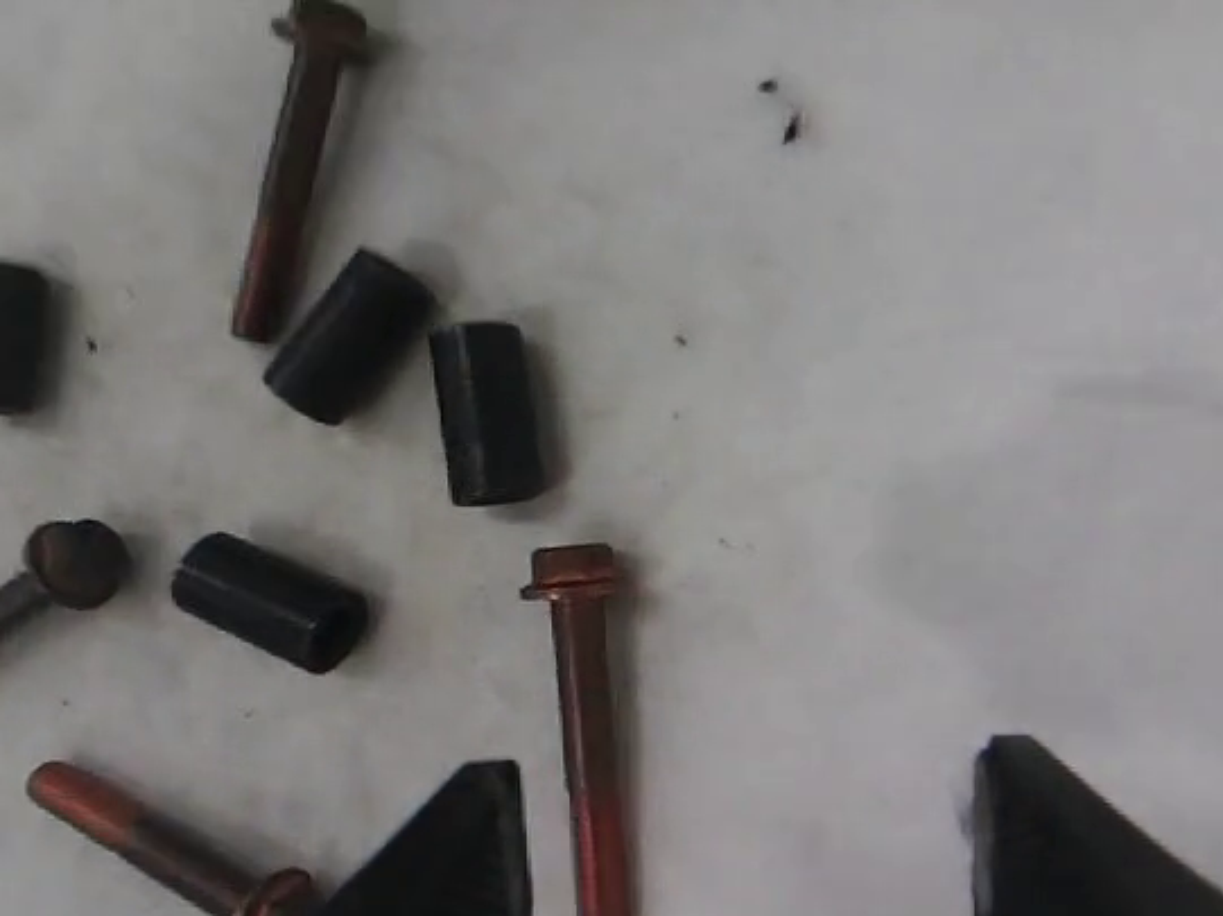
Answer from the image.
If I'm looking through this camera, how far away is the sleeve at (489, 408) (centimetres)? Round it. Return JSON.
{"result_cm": 22}

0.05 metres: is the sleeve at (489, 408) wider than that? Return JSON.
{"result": false}

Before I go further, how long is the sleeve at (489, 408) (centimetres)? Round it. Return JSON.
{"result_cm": 4}

